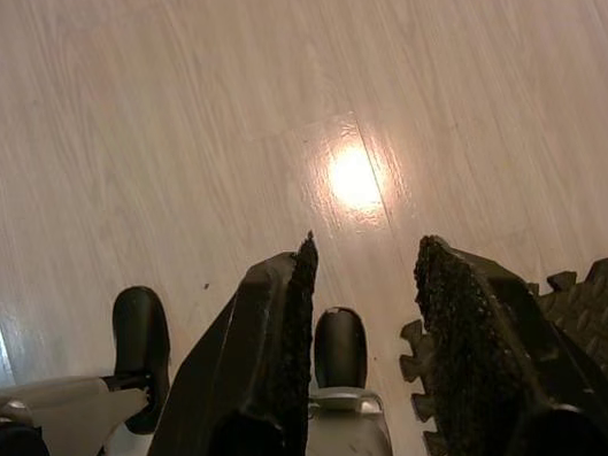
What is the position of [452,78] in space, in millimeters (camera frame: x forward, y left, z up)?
(639, -207, 209)

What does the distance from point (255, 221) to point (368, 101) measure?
227mm

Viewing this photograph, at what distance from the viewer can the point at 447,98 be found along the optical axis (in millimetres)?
638

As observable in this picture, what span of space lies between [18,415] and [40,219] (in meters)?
0.359

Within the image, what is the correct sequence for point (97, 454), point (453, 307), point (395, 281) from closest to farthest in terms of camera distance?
point (453, 307) < point (97, 454) < point (395, 281)

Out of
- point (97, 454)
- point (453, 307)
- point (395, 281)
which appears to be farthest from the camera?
point (395, 281)

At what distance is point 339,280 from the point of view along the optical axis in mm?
632

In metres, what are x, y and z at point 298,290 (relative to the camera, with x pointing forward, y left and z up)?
(0.085, 0.001, -0.011)

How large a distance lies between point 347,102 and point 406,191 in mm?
147

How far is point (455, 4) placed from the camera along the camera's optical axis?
64.4cm

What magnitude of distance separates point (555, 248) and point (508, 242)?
0.206ft

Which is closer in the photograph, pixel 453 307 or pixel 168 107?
pixel 453 307

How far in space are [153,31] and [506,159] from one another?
20.52 inches

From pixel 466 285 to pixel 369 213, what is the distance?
558 millimetres

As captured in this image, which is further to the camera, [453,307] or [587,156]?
[587,156]

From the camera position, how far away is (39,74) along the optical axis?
65.5cm

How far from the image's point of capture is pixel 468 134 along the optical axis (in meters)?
0.634

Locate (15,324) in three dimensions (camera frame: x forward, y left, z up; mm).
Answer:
(646, 393, -131)

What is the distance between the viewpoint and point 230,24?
2.122 ft

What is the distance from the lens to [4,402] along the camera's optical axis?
14.24 inches

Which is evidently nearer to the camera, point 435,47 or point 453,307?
point 453,307

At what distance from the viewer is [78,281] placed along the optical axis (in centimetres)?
64.3

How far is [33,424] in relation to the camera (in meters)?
0.361
